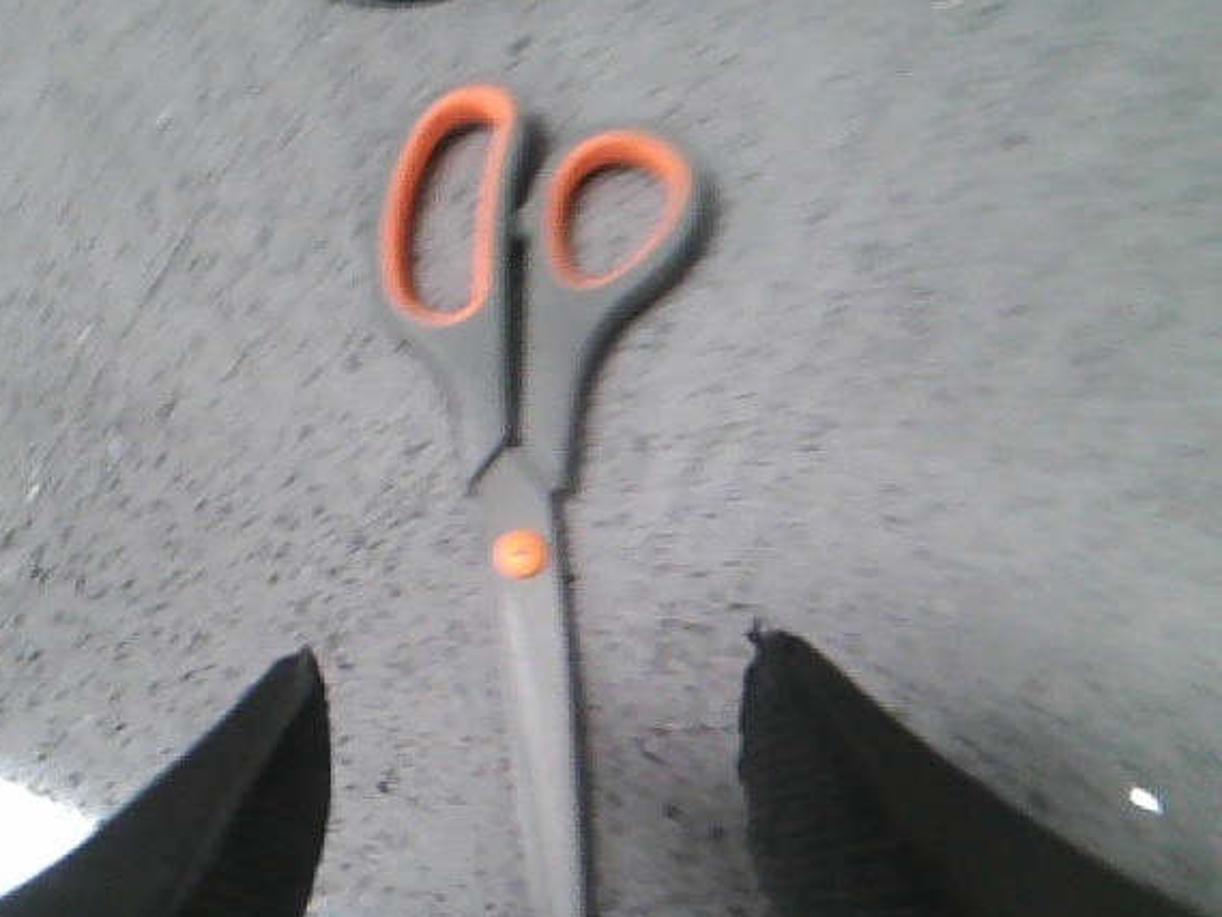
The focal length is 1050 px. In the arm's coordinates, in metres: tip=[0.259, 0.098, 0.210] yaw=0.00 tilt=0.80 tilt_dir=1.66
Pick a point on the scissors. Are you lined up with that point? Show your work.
Scissors: pixel (514, 353)
Where the gripper would land, going straight down: (598, 811)
Offset right in the image ≈ -0.013 m
Offset up in the image ≈ 0.097 m
Image right, in the arm's axes = (cos(yaw), sin(yaw)) = (cos(0.00), sin(0.00)) = (1.000, 0.000)
Image up, in the arm's axes = (-sin(yaw), cos(yaw)) = (0.000, 1.000)
Move = offset right · image right + offset up · image up = -0.013 · (1.000, 0.000) + 0.097 · (0.000, 1.000) = (-0.013, 0.097) m
New position = tip + move = (0.259, 0.098) + (-0.013, 0.097) = (0.246, 0.195) m
Length of the move = √((-0.013)² + 0.097²) = 0.098 m
Lined up (within 0.02 m)? 0.098 ≥ 0.02, so no
